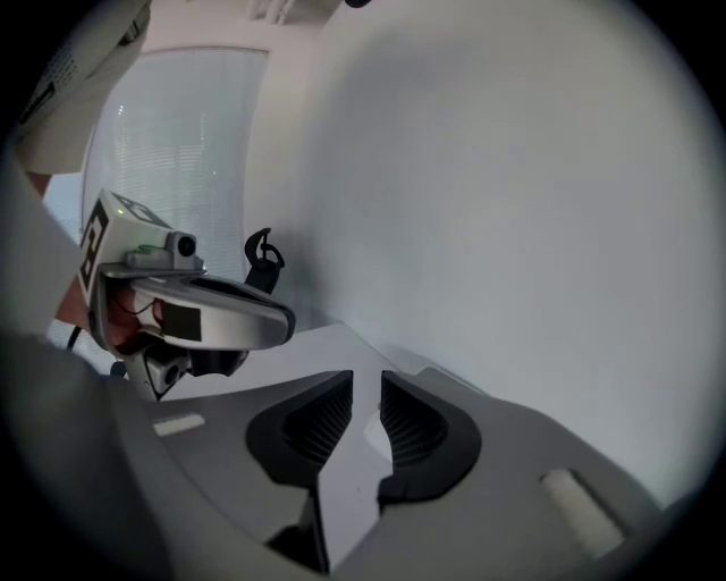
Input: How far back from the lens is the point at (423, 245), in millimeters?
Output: Depth: 279 mm.
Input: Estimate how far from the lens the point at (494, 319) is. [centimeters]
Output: About 19.6 cm.
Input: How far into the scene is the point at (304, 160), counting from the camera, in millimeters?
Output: Close to 807 mm.
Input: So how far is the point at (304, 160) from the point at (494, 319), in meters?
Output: Just about 1.101 m.
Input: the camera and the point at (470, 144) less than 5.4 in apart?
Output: No
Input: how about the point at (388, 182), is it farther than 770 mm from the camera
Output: No
